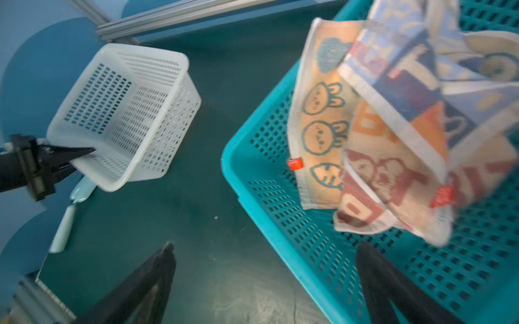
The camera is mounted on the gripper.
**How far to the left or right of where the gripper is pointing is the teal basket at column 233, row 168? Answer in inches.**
Left by 1.3 in.

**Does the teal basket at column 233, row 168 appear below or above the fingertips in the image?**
Above.

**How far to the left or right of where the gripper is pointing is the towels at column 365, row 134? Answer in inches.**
Right by 4.9 in.

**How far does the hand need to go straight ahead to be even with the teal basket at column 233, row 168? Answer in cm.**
About 14.1 cm.

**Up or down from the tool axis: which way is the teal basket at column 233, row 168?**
Down.

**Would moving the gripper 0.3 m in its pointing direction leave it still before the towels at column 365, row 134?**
Nope.

